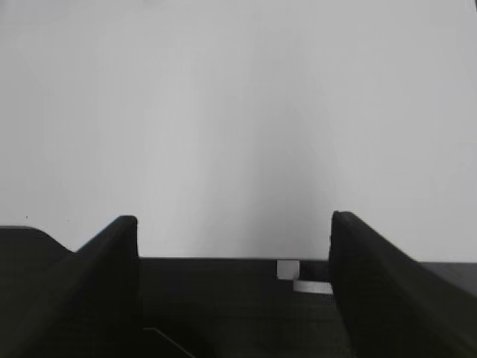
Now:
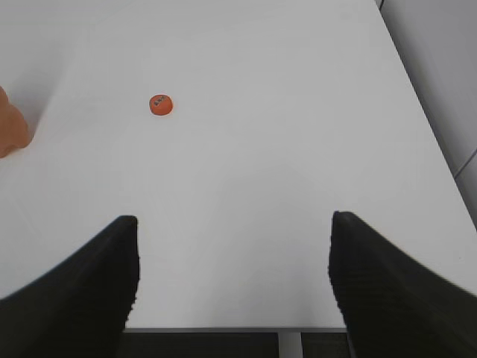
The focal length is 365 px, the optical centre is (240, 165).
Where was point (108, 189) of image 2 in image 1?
[95, 93]
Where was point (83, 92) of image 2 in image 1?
out of view
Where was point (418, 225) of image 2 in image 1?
[456, 143]
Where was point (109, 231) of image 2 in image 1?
on the gripper
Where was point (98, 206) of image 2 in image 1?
[84, 114]
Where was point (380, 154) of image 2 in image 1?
[424, 51]
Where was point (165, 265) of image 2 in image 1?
[166, 185]
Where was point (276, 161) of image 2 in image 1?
[295, 59]
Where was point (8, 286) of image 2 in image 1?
out of view
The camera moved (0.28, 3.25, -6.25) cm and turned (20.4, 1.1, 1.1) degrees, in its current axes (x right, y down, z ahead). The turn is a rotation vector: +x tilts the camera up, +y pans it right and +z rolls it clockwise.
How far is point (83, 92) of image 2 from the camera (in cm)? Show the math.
In image 1: out of view, so can't triangulate
Estimated depth ≈ 49.6 cm
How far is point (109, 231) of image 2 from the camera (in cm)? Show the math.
In image 1: it moves with the camera, so can't triangulate
Estimated depth ≈ 10.4 cm
